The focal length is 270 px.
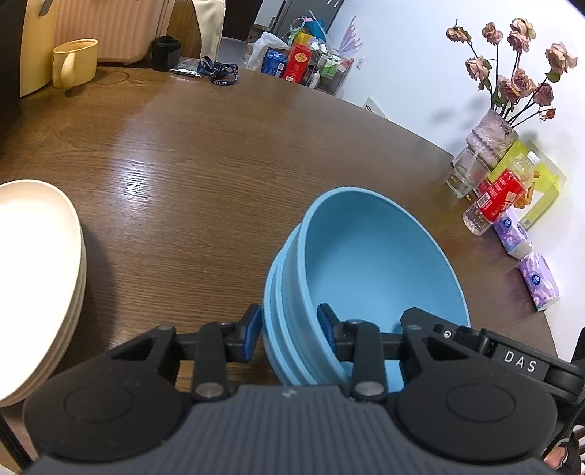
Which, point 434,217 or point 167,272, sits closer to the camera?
point 167,272

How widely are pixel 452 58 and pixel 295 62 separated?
3.802 feet

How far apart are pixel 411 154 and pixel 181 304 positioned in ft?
2.119

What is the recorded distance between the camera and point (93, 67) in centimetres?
34.2

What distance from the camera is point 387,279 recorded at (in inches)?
8.46

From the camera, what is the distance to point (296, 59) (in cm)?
164.3

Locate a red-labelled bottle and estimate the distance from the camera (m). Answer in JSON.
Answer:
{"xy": [497, 197], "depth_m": 0.436}

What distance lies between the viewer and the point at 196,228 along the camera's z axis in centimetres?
25.9

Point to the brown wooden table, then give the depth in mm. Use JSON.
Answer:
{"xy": [205, 154], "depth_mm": 331}

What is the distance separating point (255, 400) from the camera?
0.183 feet

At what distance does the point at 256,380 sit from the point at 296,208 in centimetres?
20.5

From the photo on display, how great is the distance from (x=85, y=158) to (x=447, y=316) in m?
0.412

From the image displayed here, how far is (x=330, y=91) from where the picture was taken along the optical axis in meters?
2.011

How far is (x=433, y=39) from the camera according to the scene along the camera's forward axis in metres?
0.968

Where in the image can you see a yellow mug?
(73,62)

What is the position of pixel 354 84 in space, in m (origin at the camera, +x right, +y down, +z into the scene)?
(0.466, -1.163, 1.727)

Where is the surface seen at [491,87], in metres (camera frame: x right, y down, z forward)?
(0.600, -0.468, 0.549)

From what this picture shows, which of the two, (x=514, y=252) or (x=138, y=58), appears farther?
(x=514, y=252)

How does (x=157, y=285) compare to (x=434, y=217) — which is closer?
(x=157, y=285)

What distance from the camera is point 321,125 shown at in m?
0.512

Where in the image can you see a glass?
(468,172)

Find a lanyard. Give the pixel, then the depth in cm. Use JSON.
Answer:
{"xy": [219, 73], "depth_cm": 49.5}
